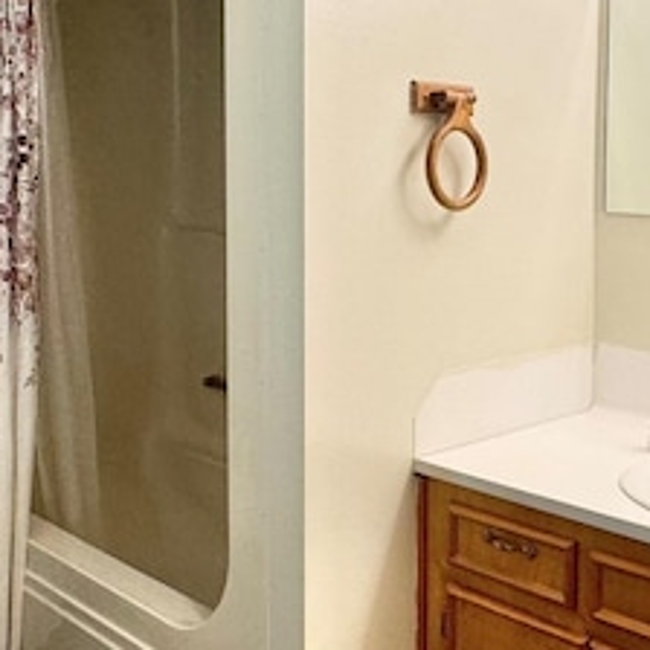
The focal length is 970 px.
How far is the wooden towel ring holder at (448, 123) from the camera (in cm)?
180.6
